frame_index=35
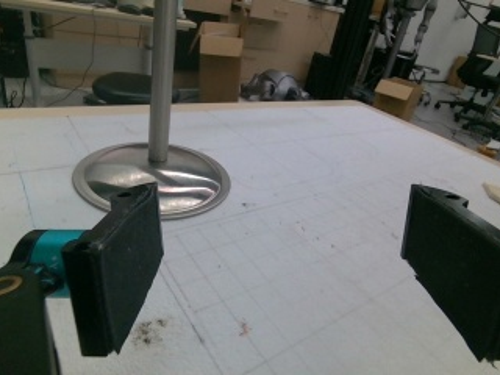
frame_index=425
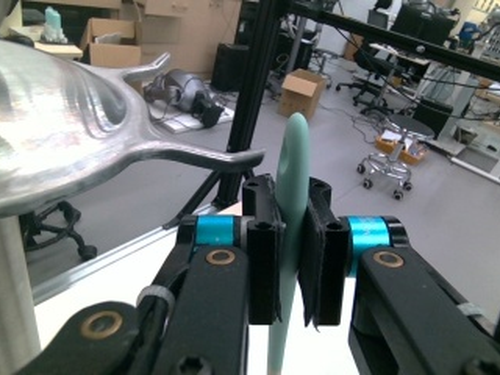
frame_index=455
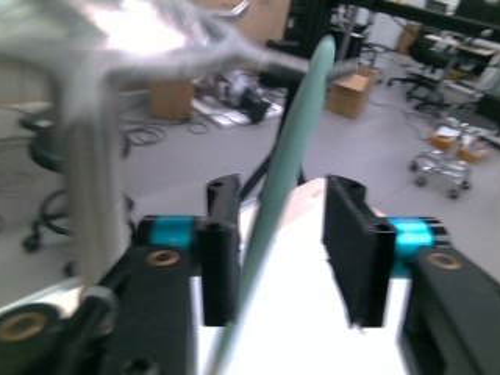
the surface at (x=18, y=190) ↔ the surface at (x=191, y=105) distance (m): 1.16
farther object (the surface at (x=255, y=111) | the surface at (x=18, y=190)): surface at (x=255, y=111)
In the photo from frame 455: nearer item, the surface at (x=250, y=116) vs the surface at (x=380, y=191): surface at (x=380, y=191)
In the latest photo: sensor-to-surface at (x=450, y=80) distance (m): 3.79
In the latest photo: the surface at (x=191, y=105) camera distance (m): 2.31
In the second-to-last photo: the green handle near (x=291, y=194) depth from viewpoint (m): 0.09
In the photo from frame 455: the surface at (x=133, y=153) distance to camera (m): 1.89
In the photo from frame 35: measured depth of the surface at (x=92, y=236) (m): 0.07
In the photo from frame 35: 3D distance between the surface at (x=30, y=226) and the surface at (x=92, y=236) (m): 0.22
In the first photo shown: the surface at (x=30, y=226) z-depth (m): 0.25
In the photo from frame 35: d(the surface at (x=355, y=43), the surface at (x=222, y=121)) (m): 1.24
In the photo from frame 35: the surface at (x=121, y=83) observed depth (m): 1.26
